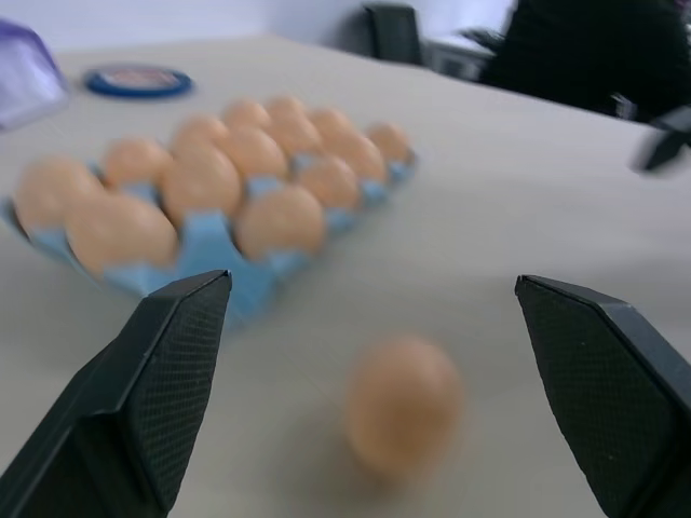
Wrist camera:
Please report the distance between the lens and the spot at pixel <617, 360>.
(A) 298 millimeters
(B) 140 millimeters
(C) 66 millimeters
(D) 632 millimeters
(C)
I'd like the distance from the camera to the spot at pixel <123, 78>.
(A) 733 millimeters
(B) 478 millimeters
(B)
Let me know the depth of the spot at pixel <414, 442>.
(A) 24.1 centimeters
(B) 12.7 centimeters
(B)
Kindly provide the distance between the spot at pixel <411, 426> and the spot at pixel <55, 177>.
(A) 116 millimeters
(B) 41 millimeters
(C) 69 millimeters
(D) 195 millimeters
(D)
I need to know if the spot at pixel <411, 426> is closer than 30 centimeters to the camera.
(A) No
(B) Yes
(B)
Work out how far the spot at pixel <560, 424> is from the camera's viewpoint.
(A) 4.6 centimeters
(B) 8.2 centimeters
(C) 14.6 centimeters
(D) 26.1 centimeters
(B)
